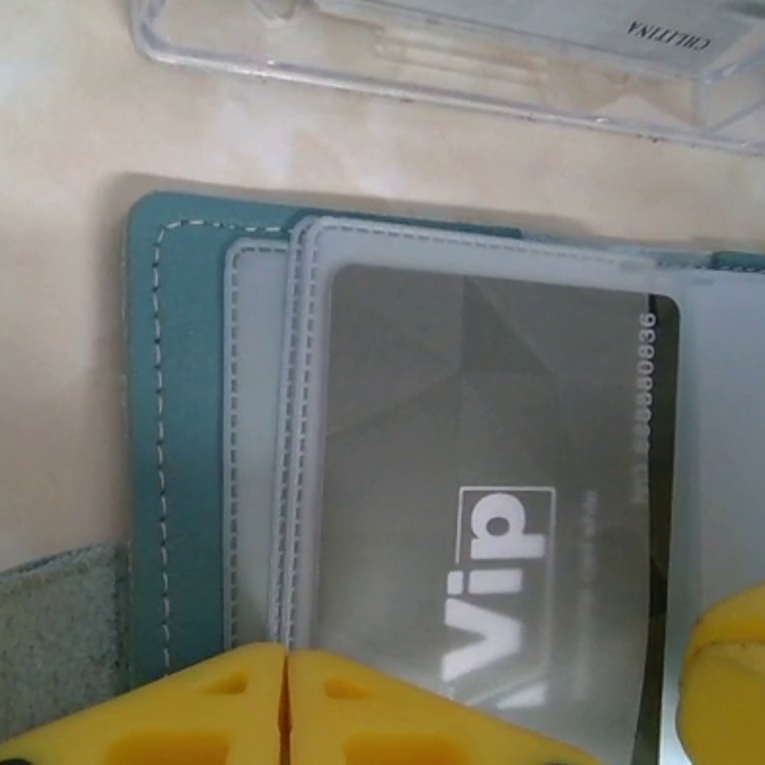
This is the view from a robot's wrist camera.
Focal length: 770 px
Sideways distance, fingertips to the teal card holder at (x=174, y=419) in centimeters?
left: 1.3 cm
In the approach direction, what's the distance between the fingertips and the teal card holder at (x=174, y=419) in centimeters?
0.9 cm
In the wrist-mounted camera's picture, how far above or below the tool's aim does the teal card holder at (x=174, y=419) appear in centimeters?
up: 3.2 cm
